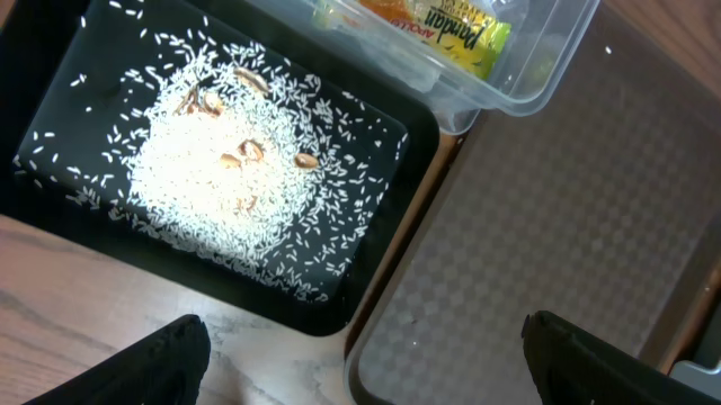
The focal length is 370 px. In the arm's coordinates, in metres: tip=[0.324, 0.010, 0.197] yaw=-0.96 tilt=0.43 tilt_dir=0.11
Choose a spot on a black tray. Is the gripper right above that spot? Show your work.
Black tray: pixel (43, 20)
Where the gripper would land: (306, 225)
Error right in the image ≈ -0.168 m
Error up in the image ≈ 0.137 m
Image right, in the arm's axes = (cos(yaw), sin(yaw)) = (cos(-0.96), sin(-0.96)) = (0.574, -0.819)
Image up, in the arm's axes = (-sin(yaw), cos(yaw)) = (0.819, 0.574)
Move = error right * image right + error up * image up = -0.168 * (0.574, -0.819) + 0.137 * (0.819, 0.574) = (0.016, 0.216) m
New position = tip + move = (0.324, 0.010) + (0.016, 0.216) = (0.340, 0.226) m
Distance to move = sqrt(0.016^2 + 0.216^2) = 0.217 m
Lined up (within 0.02 m)? 0.217 >= 0.02, so no
